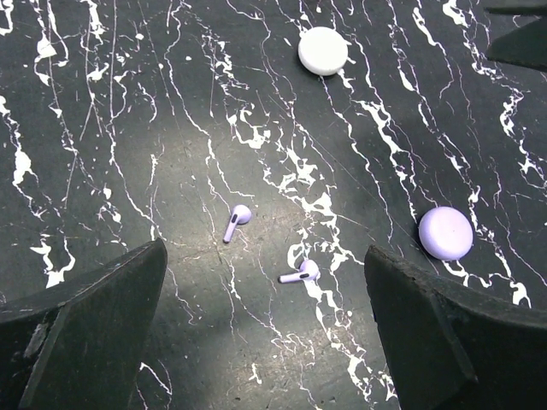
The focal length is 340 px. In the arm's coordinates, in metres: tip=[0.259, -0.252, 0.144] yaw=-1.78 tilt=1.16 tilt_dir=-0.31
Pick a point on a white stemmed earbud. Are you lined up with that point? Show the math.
White stemmed earbud: at (242, 213)
Where the gripper would land if lowered straight down: (231, 274)
Gap right in the picture ≈ 0.006 m
Gap up in the picture ≈ 0.048 m
Picture right, in the arm's axes = (cos(yaw), sin(yaw)) = (cos(-1.78), sin(-1.78)) = (-0.208, -0.978)
Picture up, in the arm's axes = (-sin(yaw), cos(yaw)) = (0.978, -0.208)
Move = gap right × picture right + gap up × picture up = 0.006 × (-0.208, -0.978) + 0.048 × (0.978, -0.208) = (0.046, -0.016) m
Target = tip + move = (0.259, -0.252) + (0.046, -0.016) = (0.305, -0.268) m
Distance to move = √(0.046² + (-0.016)²) = 0.049 m
Lined up (within 0.02 m)? 0.049 ≥ 0.02, so no
